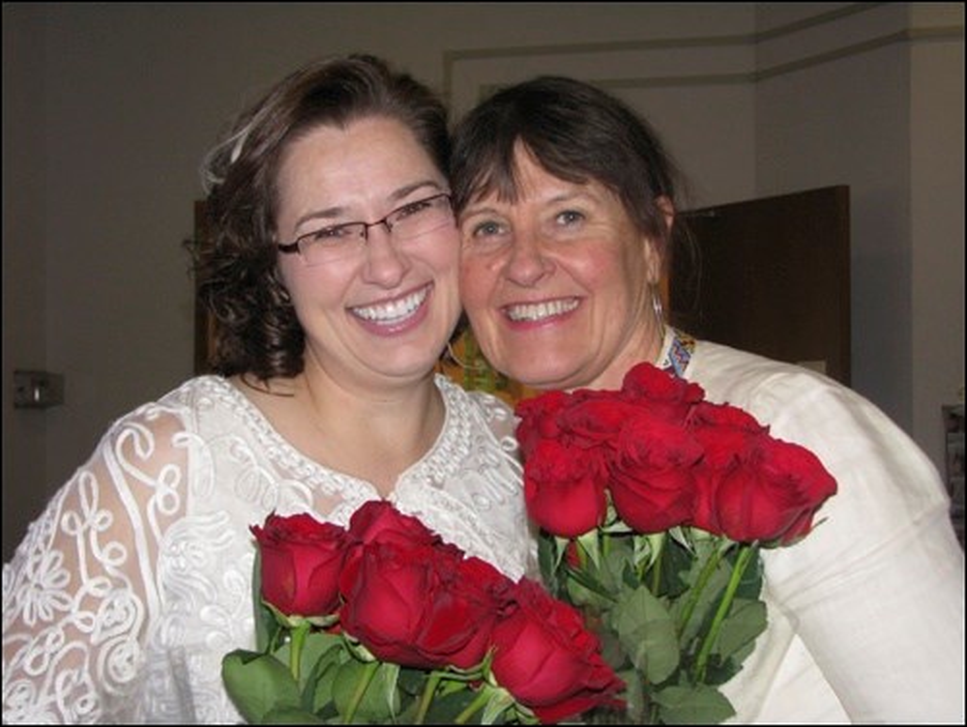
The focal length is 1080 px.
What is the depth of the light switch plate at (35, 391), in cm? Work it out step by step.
Edge pixels: (12, 389), (64, 389)
True size ≈ 20.6 cm
Apparent size = 64 - 12 = 52 px
Depth = focal length · true size / apparent size = 1080 · 20.6 / 52 = 427.8 cm
